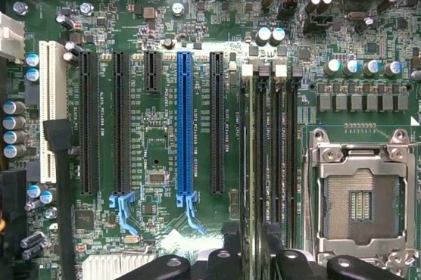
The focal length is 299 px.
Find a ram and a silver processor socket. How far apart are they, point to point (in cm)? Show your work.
Ram: pixel (253, 172), depth ~ 19.5 cm
Silver processor socket: pixel (361, 202), depth ~ 19.8 cm
Offset in the image plane ~ 7.6 cm
Depth offset = 19.8 - 19.5 = 0.3 cm
Straight-line distance = sqrt(offset in the image plane**2 + depth offset**2) = sqrt(7.6**2 + 0.3**2) = 7.6 cm
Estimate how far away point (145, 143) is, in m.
0.194
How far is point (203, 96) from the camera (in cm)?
19.5
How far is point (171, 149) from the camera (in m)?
0.195
